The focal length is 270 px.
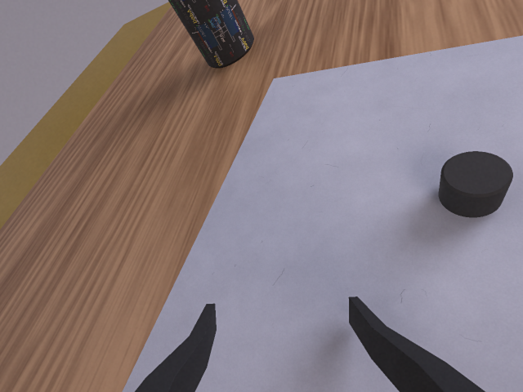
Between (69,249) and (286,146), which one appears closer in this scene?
(286,146)

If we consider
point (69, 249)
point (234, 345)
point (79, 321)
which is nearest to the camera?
point (234, 345)

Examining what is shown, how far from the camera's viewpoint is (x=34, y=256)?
1.010 ft

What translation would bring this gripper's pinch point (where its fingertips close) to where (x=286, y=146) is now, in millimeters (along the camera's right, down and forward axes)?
(11, -101, 97)

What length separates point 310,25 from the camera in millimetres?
336

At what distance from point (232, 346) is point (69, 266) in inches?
8.15

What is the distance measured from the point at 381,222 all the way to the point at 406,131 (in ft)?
0.240

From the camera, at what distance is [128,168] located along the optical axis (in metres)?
0.329

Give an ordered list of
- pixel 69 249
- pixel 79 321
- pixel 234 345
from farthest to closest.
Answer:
1. pixel 69 249
2. pixel 79 321
3. pixel 234 345

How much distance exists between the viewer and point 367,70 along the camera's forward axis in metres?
0.246

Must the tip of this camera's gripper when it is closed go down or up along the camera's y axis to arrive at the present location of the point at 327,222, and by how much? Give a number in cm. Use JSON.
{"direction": "up", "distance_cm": 4.1}

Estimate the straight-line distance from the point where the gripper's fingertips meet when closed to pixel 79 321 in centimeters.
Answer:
18.6

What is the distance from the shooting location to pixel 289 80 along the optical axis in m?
0.288

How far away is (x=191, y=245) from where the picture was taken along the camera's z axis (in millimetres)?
219

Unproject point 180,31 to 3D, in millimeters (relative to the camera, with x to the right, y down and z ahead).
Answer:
(-161, -327, 544)

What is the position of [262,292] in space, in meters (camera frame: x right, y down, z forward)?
(0.001, 0.060, 0.171)

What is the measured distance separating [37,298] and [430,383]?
326 millimetres

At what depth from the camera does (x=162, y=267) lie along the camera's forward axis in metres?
0.219

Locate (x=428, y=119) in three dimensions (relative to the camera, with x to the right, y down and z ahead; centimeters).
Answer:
(11.6, -5.3, 19.0)

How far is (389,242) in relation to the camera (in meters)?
0.156

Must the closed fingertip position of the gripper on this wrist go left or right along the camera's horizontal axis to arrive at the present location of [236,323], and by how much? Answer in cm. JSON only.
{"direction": "left", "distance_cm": 2.5}

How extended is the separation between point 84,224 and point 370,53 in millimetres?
343

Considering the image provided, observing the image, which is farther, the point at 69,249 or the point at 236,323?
the point at 69,249

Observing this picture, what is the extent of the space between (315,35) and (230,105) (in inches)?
5.02

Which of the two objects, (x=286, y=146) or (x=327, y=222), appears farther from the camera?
(x=286, y=146)

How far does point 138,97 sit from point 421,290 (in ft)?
1.516

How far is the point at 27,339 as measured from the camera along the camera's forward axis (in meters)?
0.238
